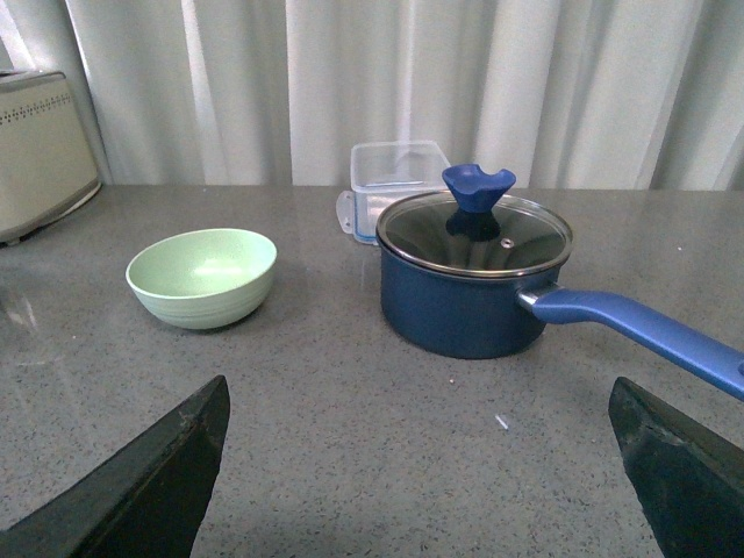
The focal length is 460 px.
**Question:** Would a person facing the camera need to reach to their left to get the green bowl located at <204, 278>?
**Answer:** no

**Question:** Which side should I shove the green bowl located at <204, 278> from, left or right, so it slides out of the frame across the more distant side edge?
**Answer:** left

